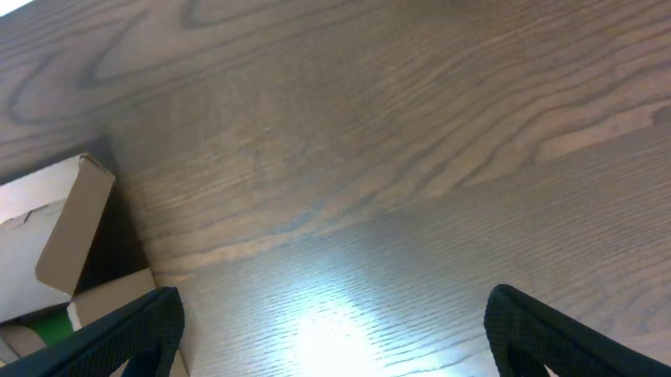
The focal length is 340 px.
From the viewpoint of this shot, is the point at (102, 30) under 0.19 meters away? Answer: No
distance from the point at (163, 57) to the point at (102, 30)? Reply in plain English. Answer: Straight line: 0.079 meters.
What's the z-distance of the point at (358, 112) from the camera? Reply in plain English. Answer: The camera is 0.334 meters from the point at (358, 112).
